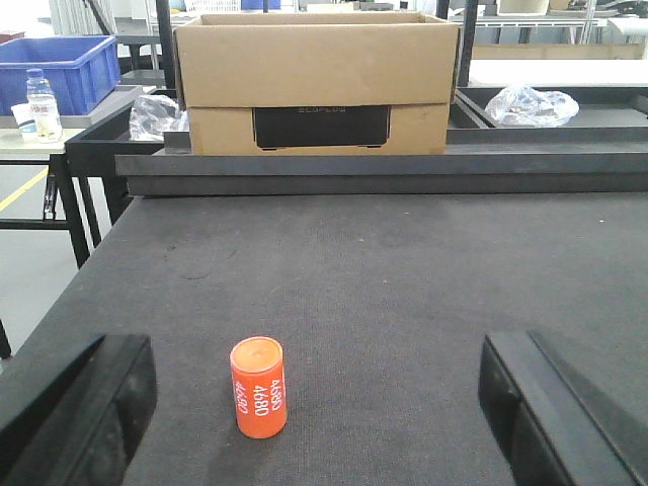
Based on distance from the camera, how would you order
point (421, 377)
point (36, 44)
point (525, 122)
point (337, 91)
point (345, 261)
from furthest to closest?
point (36, 44) → point (525, 122) → point (337, 91) → point (345, 261) → point (421, 377)

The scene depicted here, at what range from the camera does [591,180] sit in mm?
899

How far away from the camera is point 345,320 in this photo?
1.923 feet

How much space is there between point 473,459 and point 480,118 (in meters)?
1.208

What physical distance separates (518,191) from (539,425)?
89.6 cm

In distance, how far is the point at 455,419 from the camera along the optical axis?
0.458 m

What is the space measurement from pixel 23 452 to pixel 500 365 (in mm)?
81

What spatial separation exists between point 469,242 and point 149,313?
1.518 feet

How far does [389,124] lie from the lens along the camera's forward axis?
87.8 centimetres

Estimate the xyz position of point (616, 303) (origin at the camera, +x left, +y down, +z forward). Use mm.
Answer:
(-369, 99, 614)

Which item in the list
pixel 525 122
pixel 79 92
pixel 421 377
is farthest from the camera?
pixel 525 122

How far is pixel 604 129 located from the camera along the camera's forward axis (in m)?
1.132

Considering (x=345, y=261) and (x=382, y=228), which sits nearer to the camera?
(x=345, y=261)

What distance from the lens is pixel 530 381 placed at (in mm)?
89

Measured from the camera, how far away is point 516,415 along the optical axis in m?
0.087

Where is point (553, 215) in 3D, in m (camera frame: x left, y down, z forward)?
(-0.396, -0.011, 0.830)

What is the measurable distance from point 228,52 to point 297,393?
0.560 m

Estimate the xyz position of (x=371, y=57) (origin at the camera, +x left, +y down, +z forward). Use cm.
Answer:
(-9.5, -27.1, 82.2)

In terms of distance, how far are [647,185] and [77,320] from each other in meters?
0.940

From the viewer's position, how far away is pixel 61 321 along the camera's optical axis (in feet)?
1.954

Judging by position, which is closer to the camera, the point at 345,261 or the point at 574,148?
the point at 345,261

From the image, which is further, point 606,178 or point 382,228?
point 606,178

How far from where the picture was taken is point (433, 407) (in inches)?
18.51
